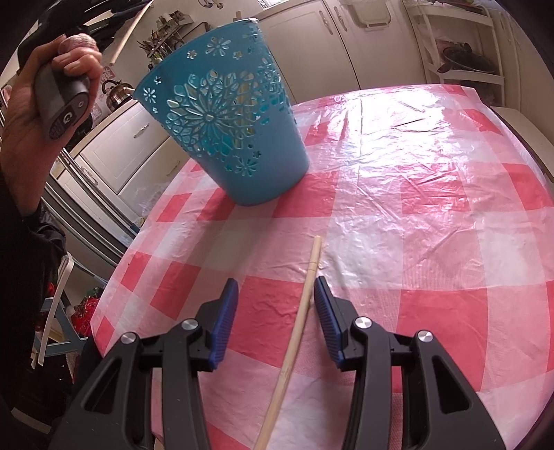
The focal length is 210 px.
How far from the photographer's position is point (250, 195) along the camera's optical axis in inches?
7.96

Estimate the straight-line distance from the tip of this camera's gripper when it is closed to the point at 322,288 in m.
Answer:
0.031

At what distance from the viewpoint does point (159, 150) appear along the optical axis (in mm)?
1101

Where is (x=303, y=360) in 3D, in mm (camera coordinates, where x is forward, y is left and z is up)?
(103, -15, -72)

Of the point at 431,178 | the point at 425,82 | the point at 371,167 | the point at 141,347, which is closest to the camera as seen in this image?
the point at 141,347

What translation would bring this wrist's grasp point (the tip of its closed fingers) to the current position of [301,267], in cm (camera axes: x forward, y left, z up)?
(1.6, -1.5, 1.2)

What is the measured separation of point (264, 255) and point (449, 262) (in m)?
0.134

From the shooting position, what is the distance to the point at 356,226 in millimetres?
144

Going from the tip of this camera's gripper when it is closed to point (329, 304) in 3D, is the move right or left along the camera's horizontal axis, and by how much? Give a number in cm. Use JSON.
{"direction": "right", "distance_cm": 2.3}

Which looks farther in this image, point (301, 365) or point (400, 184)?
point (400, 184)

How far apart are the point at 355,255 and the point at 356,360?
0.077 meters

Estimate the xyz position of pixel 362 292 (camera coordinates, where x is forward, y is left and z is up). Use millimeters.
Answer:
(113, -49, -35)

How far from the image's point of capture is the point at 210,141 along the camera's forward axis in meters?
0.153

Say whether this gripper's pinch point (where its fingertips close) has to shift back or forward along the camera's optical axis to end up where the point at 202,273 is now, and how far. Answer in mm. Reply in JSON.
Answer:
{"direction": "forward", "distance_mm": 56}

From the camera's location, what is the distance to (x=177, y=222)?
26.8cm

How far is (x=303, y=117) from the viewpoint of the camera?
304 millimetres

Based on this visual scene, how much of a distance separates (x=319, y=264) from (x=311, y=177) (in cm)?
9.8

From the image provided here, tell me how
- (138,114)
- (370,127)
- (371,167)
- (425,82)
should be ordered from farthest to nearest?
(138,114) > (425,82) > (370,127) > (371,167)

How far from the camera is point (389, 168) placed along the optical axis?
0.530 ft

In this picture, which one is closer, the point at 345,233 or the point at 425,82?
the point at 345,233

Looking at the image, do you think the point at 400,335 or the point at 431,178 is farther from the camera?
the point at 431,178

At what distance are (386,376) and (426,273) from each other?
7.4cm

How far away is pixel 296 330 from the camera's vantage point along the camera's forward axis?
0.116 m

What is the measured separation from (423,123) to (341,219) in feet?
0.542

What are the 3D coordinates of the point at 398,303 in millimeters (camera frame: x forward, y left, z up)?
(98, -67, -39)

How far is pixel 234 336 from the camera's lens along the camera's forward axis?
0.131 m
